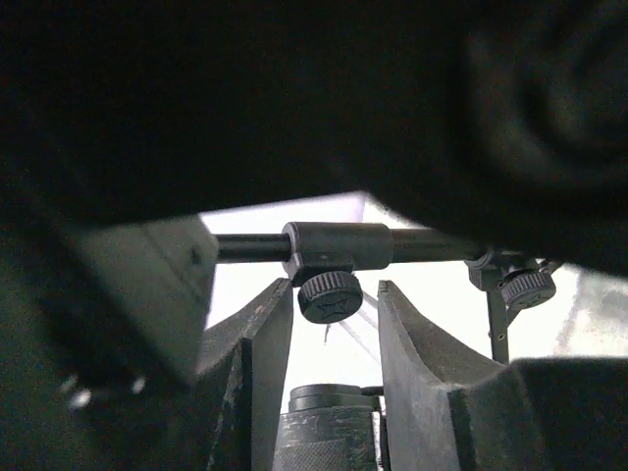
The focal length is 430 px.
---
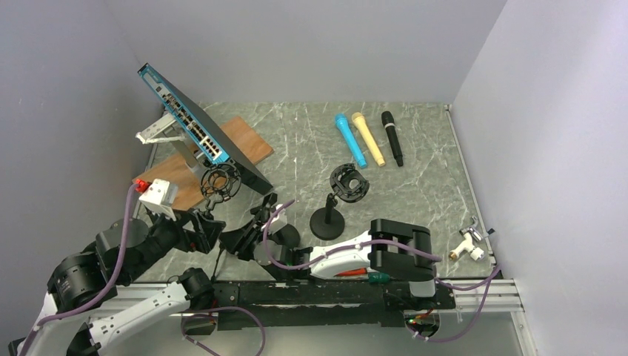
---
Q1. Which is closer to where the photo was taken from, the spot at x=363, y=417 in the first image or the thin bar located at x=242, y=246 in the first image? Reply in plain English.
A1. In the comparison between the spot at x=363, y=417 in the first image and the thin bar located at x=242, y=246 in the first image, the closer to the camera is the thin bar located at x=242, y=246 in the first image.

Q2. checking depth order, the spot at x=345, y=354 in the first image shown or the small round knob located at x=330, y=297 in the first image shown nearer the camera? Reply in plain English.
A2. Comparing the spot at x=345, y=354 in the first image shown and the small round knob located at x=330, y=297 in the first image shown, the smaller distance from the camera belongs to the small round knob located at x=330, y=297 in the first image shown.

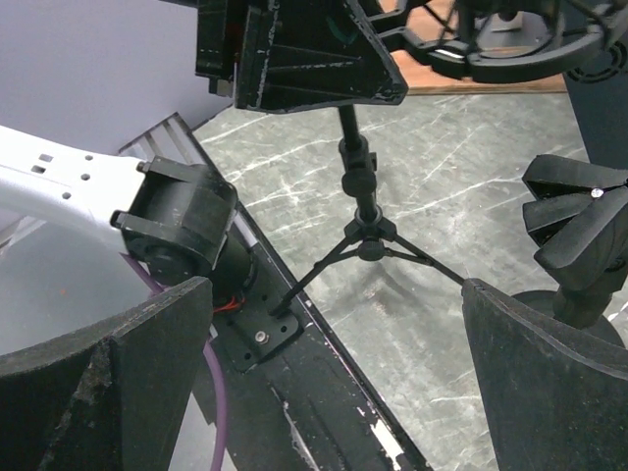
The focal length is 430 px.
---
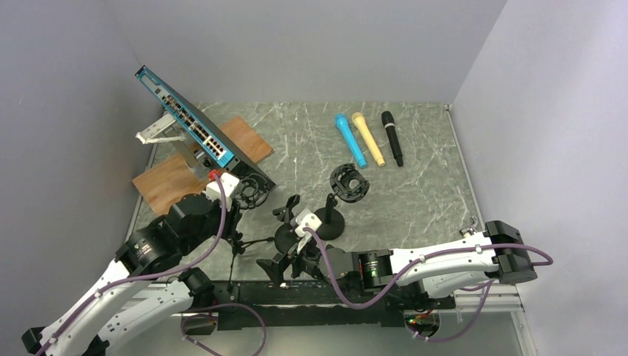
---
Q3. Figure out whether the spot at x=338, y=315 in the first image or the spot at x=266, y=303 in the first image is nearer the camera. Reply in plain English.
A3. For the spot at x=266, y=303 in the first image versus the spot at x=338, y=315 in the first image, closer to the camera is the spot at x=266, y=303 in the first image.

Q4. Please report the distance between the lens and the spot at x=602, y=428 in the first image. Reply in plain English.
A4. Measured from the camera, the spot at x=602, y=428 in the first image is 2.8 cm away.

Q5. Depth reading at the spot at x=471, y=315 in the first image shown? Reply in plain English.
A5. The z-distance from the camera to the spot at x=471, y=315 in the first image shown is 29.6 cm.

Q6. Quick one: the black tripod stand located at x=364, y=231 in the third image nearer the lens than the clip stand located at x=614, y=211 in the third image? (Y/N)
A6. N.

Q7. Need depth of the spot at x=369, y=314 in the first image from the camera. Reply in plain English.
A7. The spot at x=369, y=314 in the first image sits 45.3 cm from the camera.

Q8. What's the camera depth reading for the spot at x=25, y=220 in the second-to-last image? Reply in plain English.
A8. The picture puts the spot at x=25, y=220 in the second-to-last image at a depth of 61.0 cm.

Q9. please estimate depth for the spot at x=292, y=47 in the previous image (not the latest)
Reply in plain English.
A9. From where the picture was taken, the spot at x=292, y=47 in the previous image (not the latest) is about 18.3 cm away.

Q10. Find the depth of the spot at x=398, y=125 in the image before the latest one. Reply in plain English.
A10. The range from the camera to the spot at x=398, y=125 in the image before the latest one is 49.1 cm.

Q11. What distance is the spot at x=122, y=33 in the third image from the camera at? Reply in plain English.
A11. The distance from the camera to the spot at x=122, y=33 in the third image is 53.1 cm.

